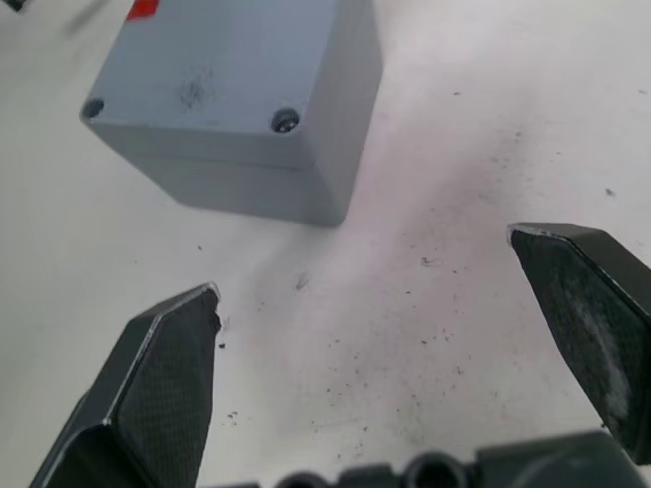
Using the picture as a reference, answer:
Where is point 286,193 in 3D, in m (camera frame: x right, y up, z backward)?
(-0.012, 0.015, -0.136)

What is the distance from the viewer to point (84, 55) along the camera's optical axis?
20.7 centimetres

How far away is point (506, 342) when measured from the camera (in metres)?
0.131

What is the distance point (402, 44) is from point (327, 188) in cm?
8.5

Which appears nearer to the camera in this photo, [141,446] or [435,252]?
[141,446]

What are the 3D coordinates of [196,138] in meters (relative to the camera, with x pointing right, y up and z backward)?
(-0.034, 0.027, -0.116)

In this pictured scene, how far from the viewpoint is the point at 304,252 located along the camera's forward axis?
151 mm

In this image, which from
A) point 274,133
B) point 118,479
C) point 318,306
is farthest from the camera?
point 318,306

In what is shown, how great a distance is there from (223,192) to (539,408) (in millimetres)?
114

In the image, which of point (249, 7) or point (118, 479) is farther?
point (249, 7)

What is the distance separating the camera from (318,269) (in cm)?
14.8

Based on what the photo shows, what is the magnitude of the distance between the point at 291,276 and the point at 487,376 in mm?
68

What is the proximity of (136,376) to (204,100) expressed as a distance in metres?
0.076

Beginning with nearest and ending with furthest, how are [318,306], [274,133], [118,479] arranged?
[118,479], [274,133], [318,306]

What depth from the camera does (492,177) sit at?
149 millimetres

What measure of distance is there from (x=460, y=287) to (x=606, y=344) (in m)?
0.068

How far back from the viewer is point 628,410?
0.067 meters

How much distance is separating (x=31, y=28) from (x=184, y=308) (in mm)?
212

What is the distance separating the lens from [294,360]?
0.138 m

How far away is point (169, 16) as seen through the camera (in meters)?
0.129

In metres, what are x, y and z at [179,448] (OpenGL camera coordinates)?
(-0.024, -0.034, -0.075)

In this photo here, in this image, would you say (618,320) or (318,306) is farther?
(318,306)

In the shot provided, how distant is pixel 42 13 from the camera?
0.221 m
